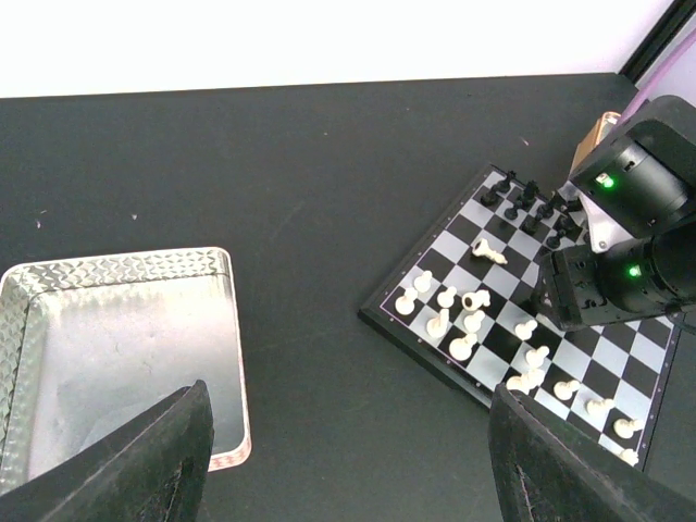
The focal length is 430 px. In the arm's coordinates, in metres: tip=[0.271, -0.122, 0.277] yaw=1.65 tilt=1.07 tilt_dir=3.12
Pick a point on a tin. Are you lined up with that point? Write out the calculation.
Tin: at (132, 266)
Spot straight below the gripper: (289, 513)
Offset right in the image ≈ -0.153 m
Offset up in the image ≈ 0.181 m
Image right, in the arm's axes = (cos(yaw), sin(yaw)) = (cos(1.65), sin(1.65)) = (-0.079, 0.997)
Image up, in the arm's axes = (-sin(yaw), cos(yaw)) = (-0.997, -0.079)
Move = offset right × image right + offset up × image up = -0.153 × (-0.079, 0.997) + 0.181 × (-0.997, -0.079) = (-0.168, -0.167) m
New position = tip + move = (0.271, -0.122) + (-0.168, -0.167) = (0.103, -0.289) m
Length of the move = √((-0.168)² + (-0.167)²) = 0.237 m
Lined up (within 0.02 m)? 0.237 ≥ 0.02, so no
